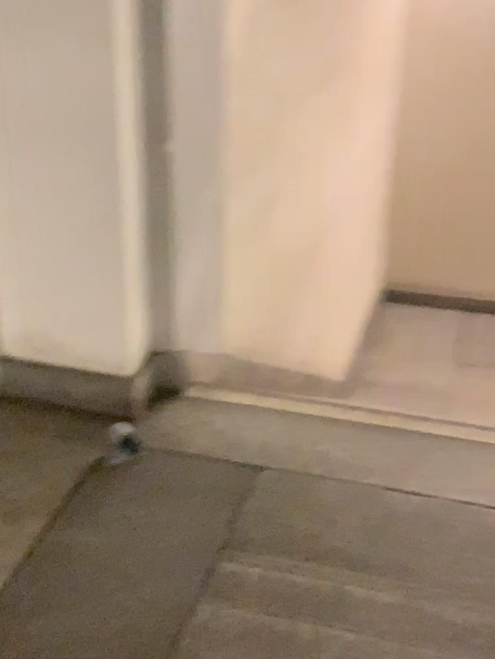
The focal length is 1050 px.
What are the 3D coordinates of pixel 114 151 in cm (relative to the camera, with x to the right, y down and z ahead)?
(-30, -40, 232)

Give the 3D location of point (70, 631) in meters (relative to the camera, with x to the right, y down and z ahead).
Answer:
(-0.32, 0.54, 1.88)

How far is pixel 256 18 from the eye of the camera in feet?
8.61

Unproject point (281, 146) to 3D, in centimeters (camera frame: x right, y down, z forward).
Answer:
(9, -50, 286)

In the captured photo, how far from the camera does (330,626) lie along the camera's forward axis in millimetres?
1902

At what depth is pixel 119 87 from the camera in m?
2.26

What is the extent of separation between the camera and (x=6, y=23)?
218 cm

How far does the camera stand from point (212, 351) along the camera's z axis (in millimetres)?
3002

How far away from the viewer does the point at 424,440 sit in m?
2.44

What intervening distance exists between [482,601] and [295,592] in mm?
340

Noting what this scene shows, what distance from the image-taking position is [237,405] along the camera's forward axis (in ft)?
8.41

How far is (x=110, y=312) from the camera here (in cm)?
250

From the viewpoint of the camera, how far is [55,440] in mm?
2447
